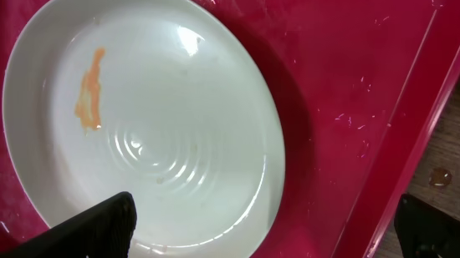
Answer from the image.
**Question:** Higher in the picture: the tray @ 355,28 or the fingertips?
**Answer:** the tray @ 355,28

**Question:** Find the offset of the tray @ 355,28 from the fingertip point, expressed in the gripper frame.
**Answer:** 1.8 inches to the right, 2.0 inches up, 2.7 inches forward

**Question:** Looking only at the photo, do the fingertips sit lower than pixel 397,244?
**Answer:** no

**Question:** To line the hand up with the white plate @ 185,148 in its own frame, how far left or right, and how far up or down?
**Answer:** 1.9 inches to the left, 0.8 inches down

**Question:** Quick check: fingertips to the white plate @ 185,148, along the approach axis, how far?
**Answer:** approx. 2.6 inches

